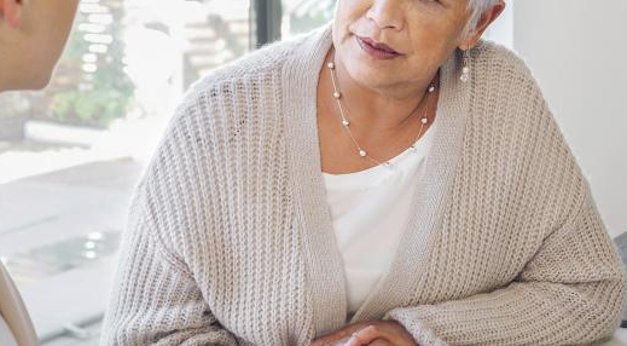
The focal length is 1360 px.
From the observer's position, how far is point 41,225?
8.61ft

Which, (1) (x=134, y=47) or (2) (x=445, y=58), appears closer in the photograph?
(2) (x=445, y=58)

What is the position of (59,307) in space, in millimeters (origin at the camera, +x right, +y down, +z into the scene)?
(-491, 260, 2670)

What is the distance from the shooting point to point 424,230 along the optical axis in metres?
1.78

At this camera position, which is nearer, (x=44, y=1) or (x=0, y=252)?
(x=44, y=1)

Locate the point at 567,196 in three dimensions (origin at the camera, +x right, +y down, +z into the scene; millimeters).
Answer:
(350, 33, 1867)

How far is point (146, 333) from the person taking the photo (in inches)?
67.2

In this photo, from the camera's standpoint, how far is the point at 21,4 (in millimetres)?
1151

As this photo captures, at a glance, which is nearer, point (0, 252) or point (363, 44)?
point (363, 44)

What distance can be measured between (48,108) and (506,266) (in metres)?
1.12

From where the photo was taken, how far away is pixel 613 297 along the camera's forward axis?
1753 millimetres

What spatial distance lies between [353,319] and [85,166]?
3.48ft

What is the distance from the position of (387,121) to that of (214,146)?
0.26 meters

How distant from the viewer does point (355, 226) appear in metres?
1.82

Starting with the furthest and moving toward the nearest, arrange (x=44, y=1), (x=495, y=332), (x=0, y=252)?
(x=0, y=252), (x=495, y=332), (x=44, y=1)

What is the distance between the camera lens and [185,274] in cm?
174

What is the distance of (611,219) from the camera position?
3923mm

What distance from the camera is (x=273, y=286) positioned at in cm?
172

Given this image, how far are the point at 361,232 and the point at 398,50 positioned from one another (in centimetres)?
25

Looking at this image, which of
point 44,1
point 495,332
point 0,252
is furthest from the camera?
point 0,252

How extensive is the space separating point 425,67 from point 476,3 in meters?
0.11

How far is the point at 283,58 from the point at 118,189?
101cm

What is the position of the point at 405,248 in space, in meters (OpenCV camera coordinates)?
(0.12, 0.10, 1.78)
